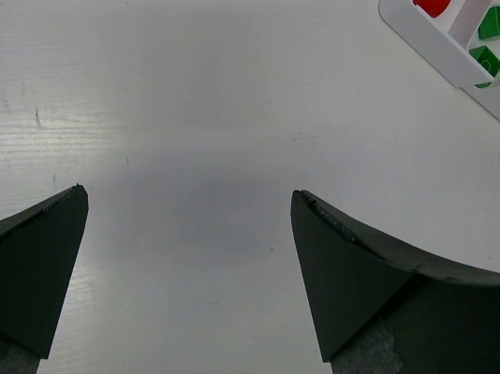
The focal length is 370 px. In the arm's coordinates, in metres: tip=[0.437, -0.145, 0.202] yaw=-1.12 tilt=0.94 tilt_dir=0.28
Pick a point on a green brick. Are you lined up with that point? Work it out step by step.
Green brick: pixel (483, 55)
Going straight down, the gripper lands at: (150, 179)
Error right in the picture ≈ 0.344 m
Error up in the picture ≈ 0.133 m
Picture right, in the arm's axes = (cos(yaw), sin(yaw)) = (cos(-1.12), sin(-1.12)) = (0.436, -0.900)
Picture up, in the arm's axes = (-sin(yaw), cos(yaw)) = (0.900, 0.436)
Move = error right × picture right + error up × picture up = 0.344 × (0.436, -0.900) + 0.133 × (0.900, 0.436) = (0.270, -0.252) m
Target = tip + move = (0.437, -0.145) + (0.270, -0.252) = (0.707, -0.397) m
Length of the move = √(0.270² + (-0.252)²) = 0.369 m
Lined up (within 0.02 m)? 0.369 ≥ 0.02, so no
